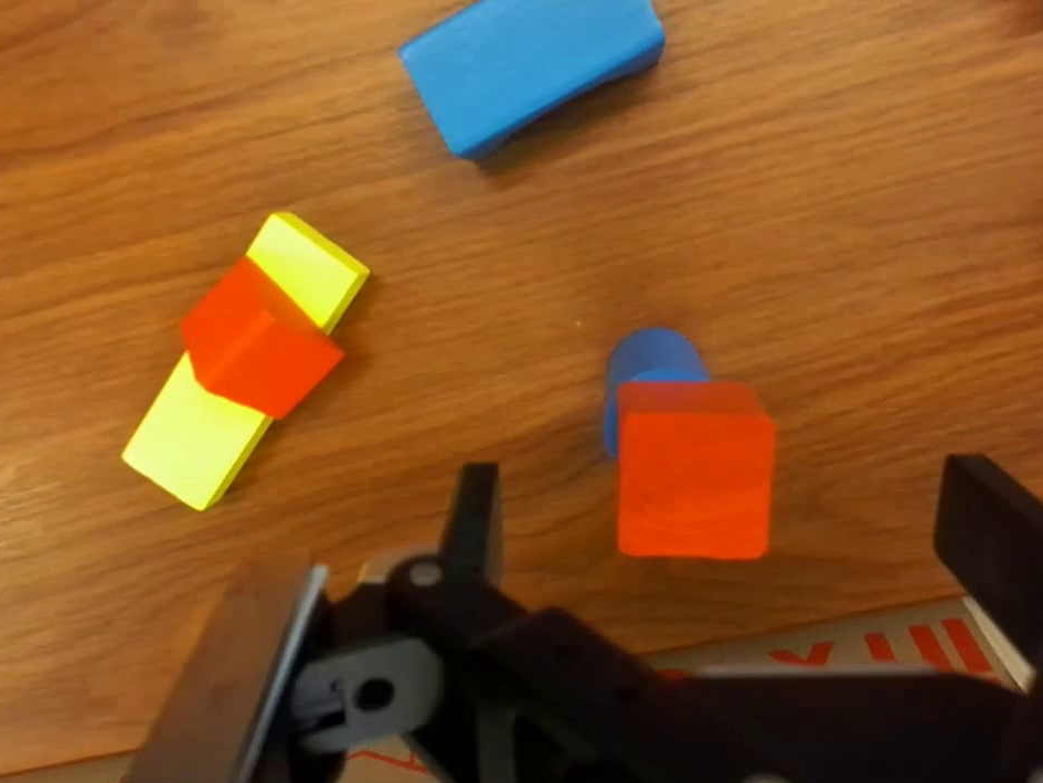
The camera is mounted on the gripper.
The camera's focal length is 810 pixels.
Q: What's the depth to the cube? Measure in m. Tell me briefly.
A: Depth: 0.141 metres.
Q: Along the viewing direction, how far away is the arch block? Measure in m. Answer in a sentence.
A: I'd estimate 0.190 metres.
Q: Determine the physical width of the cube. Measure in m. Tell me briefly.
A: Something like 0.027 metres.
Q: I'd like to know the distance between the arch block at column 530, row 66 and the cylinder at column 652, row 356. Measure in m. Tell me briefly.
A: Looks like 0.074 metres.
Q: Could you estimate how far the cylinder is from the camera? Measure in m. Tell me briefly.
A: About 0.195 metres from the camera.
